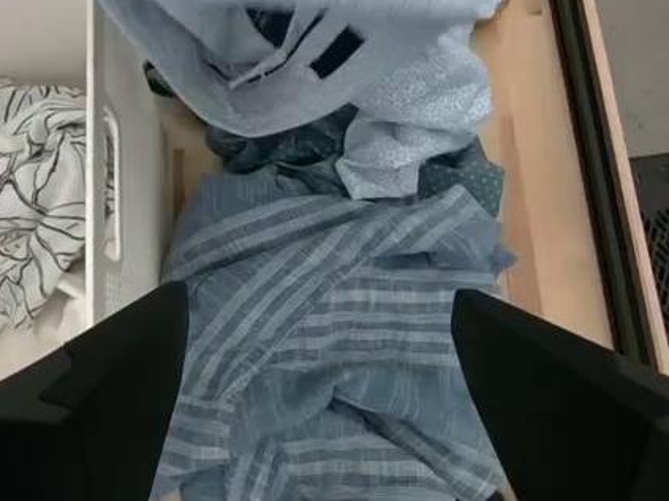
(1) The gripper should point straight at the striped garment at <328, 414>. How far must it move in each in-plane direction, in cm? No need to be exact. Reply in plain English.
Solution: 2 cm right and 19 cm down in the gripper's own frame.
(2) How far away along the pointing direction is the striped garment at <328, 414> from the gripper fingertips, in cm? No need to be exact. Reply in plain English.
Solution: Approximately 18 cm.
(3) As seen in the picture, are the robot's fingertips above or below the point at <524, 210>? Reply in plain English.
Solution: In the picture, the robot's fingertips are below the point at <524, 210>.
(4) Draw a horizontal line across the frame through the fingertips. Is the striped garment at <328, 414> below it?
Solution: Yes.
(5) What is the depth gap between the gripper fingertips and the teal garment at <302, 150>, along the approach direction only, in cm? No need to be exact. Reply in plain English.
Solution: 29 cm along the approach axis.
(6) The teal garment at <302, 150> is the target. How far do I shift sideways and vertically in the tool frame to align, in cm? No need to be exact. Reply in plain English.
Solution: The alignment correction needed for the teal garment at <302, 150> in the end effector's frame is 1 cm right and 3 cm down.
